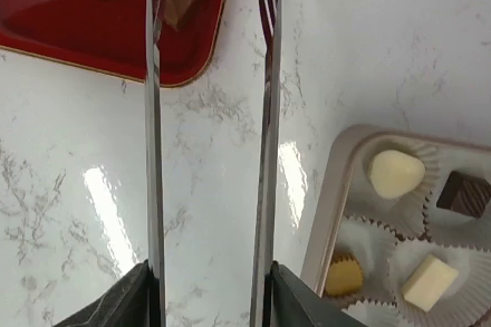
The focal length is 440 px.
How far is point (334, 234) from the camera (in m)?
0.258
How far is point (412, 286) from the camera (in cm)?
30.5
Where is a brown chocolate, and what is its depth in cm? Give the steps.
Position in the image: (467, 193)
Endpoints: (460, 212), (470, 177)
Size in pixels = sqrt((470 - 460)**2 + (212 - 177)**2) = 36 px
True size ~ 2.4 cm
Distance = focal length * true size / size in pixels = 440 * 2.4 / 36 = 29.3 cm
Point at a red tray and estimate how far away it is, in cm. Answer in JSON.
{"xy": [22, 1], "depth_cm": 28.7}
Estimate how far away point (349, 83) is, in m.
0.288
